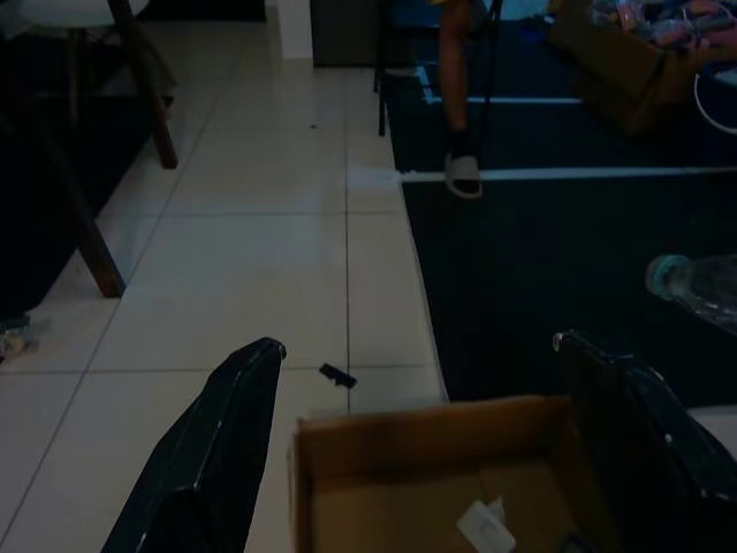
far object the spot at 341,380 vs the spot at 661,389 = spot at 341,380
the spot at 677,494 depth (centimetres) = 6.8
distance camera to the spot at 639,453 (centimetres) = 7.6
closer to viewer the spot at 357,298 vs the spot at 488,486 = spot at 488,486
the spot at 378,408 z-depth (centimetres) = 89.8
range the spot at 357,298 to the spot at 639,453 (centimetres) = 101.8
